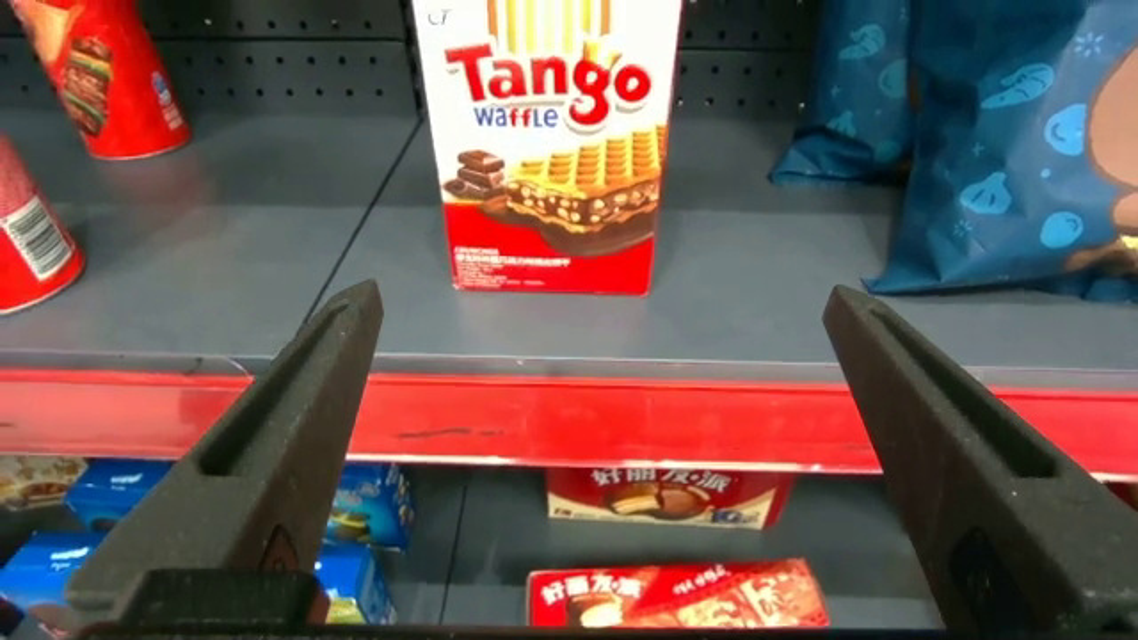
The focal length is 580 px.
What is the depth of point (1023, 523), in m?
0.070
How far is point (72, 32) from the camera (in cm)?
37.8
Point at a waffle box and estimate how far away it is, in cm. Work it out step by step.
Pixel: (546, 144)
Opposite edges: (434, 147), (665, 147)
Apparent span = 665 - 434 = 231 px
True span ≈ 10.6 cm
Distance = focal length × true span / apparent span = 580 × 10.6 / 231 = 26.6 cm
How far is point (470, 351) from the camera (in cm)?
26.8
